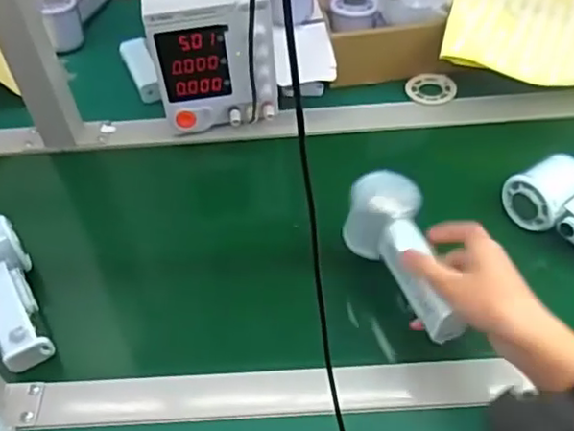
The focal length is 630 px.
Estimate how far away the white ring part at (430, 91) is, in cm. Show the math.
Opposite edges: (404, 88), (457, 88)
Real span ≈ 6.4 cm
Apparent span = 457 - 404 = 53 px
Depth = focal length · real span / apparent span = 630 · 6.4 / 53 = 76.1 cm
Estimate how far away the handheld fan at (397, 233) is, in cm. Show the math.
Opposite edges: (381, 169), (440, 344)
Real span ≈ 15.4 cm
Apparent span = √((440 - 381)² + (344 - 169)²) = 185 px
Depth = focal length · real span / apparent span = 630 · 15.4 / 185 = 52.4 cm
